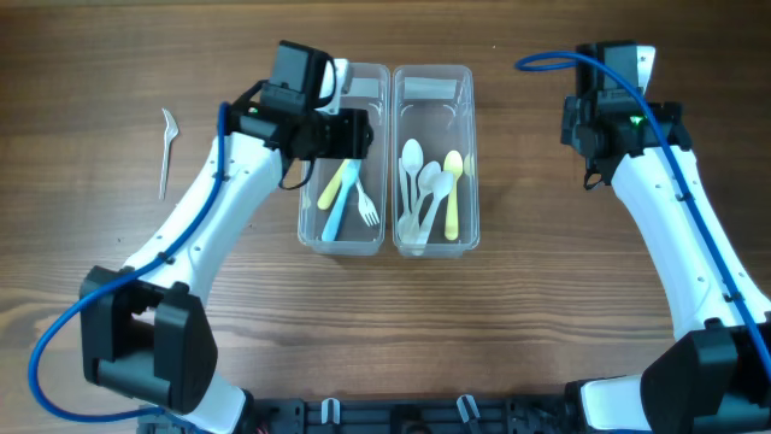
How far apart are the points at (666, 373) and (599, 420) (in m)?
0.228
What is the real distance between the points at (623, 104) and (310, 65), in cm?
34.0
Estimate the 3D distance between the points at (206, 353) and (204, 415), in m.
0.150
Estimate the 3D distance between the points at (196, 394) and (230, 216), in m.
0.156
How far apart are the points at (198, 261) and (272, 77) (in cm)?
24.3
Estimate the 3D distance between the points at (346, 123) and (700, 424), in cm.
49.9
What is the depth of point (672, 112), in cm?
53.7
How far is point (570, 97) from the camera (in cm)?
73.3
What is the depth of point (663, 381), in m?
0.456
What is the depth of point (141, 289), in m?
0.436
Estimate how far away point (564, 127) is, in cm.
74.7
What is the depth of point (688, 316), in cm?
43.8
